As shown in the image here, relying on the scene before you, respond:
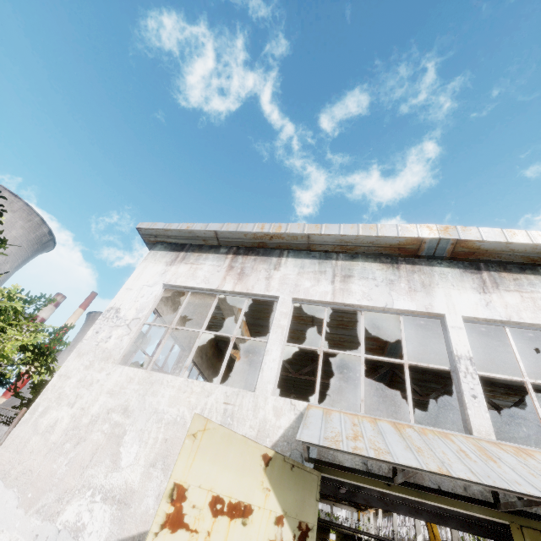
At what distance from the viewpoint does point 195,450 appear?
329cm

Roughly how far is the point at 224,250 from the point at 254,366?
5.85 m

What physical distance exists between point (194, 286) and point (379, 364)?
988cm

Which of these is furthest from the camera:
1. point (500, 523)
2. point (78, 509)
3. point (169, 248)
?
point (169, 248)

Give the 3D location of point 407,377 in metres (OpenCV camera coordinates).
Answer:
(2.94, 2.29, 5.79)

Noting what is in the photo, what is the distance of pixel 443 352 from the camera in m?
11.2

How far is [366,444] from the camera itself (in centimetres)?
384

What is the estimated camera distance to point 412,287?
23.5ft

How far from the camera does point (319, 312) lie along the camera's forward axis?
11.1 meters

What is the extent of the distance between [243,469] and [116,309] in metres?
6.15

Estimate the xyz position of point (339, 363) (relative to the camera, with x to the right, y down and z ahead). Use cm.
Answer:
(360, 487, 1412)

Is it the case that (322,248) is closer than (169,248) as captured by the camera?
Yes

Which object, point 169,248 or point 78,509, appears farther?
point 169,248

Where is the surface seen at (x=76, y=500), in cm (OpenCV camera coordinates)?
(-351, 415, 489)

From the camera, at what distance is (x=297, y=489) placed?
13.8ft

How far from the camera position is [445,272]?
7.39 metres

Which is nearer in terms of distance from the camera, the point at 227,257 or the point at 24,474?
the point at 24,474

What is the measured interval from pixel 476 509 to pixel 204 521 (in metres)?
4.16

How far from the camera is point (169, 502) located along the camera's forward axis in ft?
9.55

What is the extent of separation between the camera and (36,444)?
5629 mm

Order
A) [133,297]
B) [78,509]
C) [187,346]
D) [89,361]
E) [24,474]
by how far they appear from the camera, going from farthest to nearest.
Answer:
[187,346] > [133,297] > [89,361] > [24,474] > [78,509]

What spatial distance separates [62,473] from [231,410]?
336 centimetres

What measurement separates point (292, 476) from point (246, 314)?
330 inches
